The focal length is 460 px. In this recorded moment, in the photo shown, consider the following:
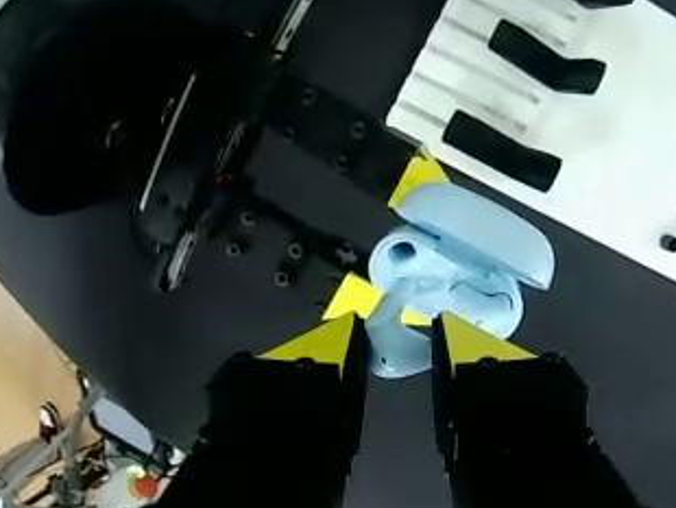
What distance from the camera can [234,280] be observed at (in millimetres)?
325

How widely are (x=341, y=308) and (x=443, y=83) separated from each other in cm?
17.0

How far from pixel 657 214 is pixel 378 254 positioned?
0.212 metres

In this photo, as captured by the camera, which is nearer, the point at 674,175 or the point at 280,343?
the point at 674,175

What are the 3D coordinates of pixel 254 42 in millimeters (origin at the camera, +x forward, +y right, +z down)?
(139, -30, -68)

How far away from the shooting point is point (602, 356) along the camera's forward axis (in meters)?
0.272

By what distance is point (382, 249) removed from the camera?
5.50 inches

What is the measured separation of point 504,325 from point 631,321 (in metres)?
0.193

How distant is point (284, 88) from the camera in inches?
5.61

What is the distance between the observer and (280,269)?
0.160 m

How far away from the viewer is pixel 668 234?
0.782 feet

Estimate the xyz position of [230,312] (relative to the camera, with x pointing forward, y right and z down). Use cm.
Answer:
(33.1, -7.9, 4.5)

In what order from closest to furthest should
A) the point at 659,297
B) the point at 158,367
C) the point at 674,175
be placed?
1. the point at 674,175
2. the point at 659,297
3. the point at 158,367

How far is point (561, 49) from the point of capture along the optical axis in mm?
235

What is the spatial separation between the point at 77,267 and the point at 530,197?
1.212ft

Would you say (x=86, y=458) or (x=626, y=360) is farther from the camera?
(x=86, y=458)

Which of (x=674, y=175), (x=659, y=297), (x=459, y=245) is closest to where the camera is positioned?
(x=459, y=245)

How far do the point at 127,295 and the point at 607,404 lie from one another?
373mm

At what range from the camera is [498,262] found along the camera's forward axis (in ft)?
0.401

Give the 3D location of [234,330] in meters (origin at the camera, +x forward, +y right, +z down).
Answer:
(0.333, -0.076, 0.058)

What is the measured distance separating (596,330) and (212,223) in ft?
0.807

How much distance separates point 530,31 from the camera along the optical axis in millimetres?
237

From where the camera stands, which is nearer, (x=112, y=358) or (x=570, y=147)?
(x=570, y=147)
